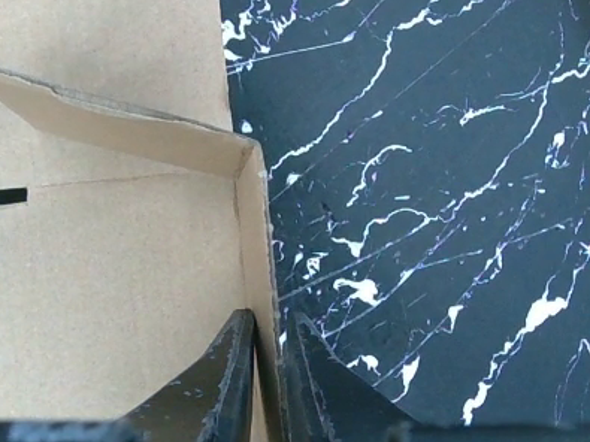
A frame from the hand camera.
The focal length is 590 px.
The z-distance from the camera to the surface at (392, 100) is 25cm.
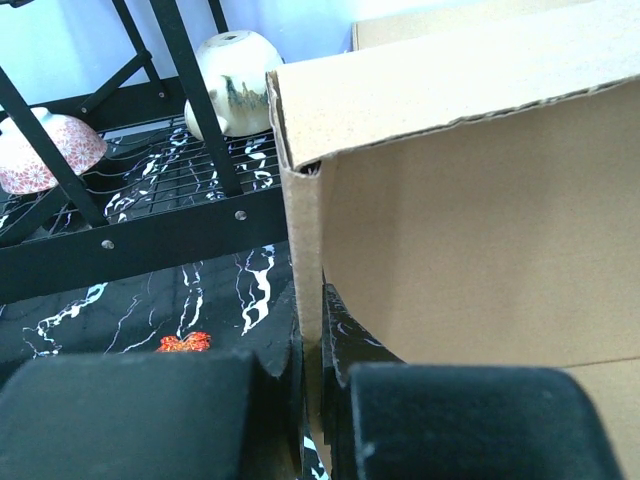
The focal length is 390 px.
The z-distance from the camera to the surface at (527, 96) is 8cm.
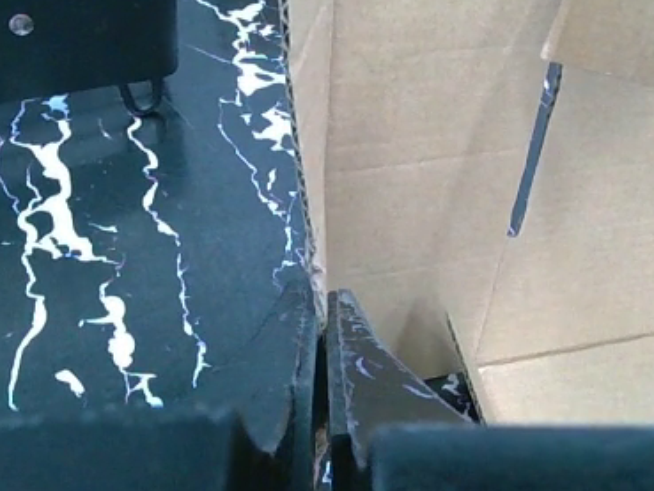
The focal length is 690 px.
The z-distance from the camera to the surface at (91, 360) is 24cm.
